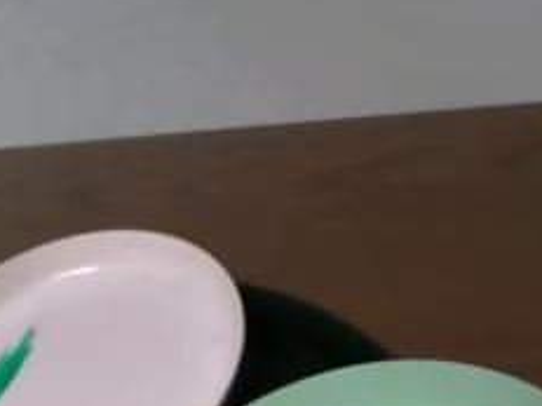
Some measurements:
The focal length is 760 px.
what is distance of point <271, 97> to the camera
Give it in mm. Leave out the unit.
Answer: 634
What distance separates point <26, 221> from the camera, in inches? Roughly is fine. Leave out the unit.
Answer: 22
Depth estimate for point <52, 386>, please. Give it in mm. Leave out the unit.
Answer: 371
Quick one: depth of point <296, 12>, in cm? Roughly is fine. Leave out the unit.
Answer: 59
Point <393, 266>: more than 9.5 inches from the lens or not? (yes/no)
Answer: yes
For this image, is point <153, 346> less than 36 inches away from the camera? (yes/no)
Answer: yes
